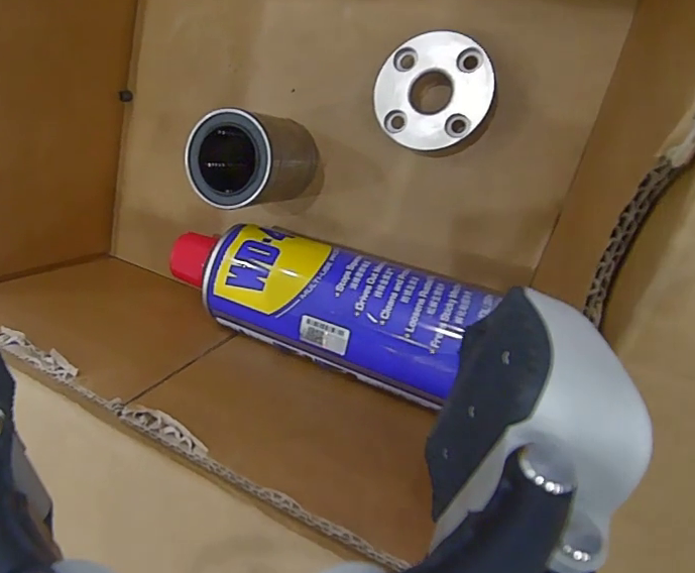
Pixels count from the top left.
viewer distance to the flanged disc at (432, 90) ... 26.9 centimeters
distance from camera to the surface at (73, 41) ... 26.8 centimeters
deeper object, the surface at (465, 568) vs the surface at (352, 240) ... the surface at (352, 240)
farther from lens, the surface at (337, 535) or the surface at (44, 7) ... the surface at (44, 7)
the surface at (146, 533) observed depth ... 19.0 centimeters
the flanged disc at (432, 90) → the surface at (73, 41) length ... 22.0 centimeters
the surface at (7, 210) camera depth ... 25.9 centimeters
